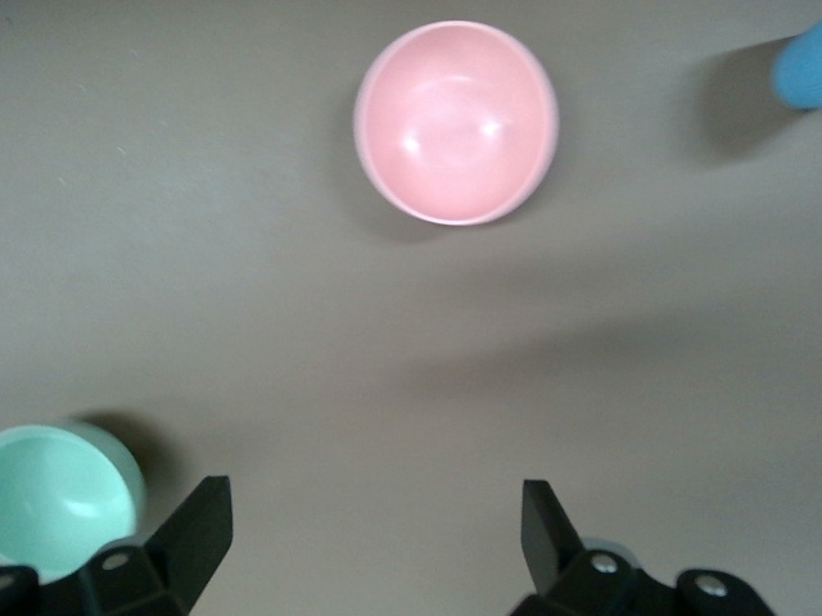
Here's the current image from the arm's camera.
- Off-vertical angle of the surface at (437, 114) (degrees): 78°
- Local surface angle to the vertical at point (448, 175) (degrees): 71°
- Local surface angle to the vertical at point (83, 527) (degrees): 69°
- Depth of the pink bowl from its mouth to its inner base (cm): 4.1 cm
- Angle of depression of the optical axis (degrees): 79°
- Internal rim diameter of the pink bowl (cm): 12.8 cm
